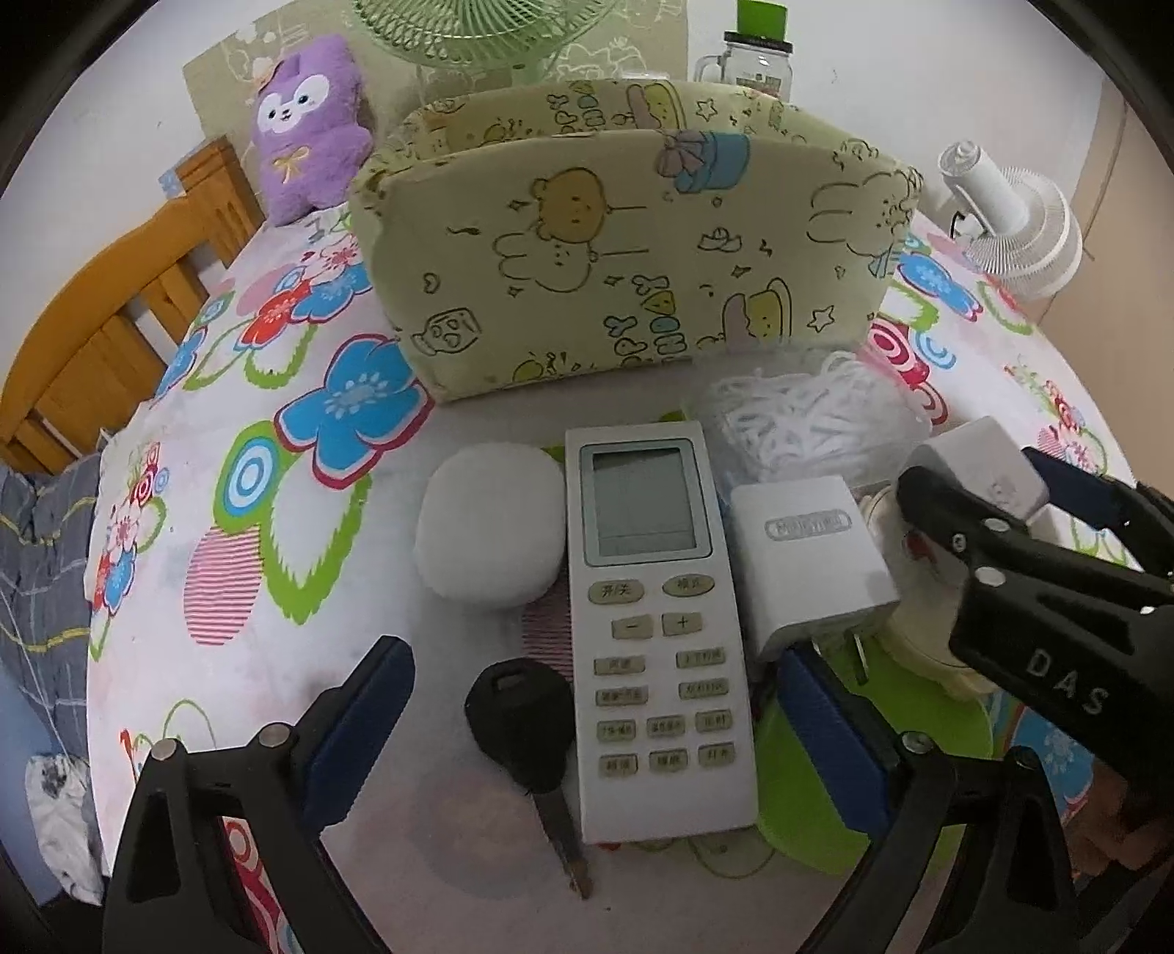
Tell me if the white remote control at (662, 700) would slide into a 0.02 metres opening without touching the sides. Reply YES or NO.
NO
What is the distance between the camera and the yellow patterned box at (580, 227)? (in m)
0.11 metres
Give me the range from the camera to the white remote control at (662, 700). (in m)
0.10 metres
